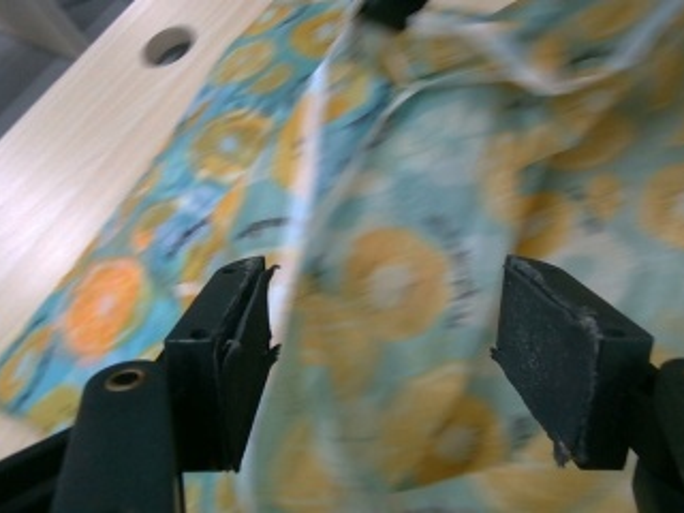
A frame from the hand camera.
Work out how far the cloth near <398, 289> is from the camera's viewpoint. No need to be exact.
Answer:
about 193 millimetres
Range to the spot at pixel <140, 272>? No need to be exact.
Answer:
about 244 millimetres
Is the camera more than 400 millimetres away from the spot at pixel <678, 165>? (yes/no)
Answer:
no
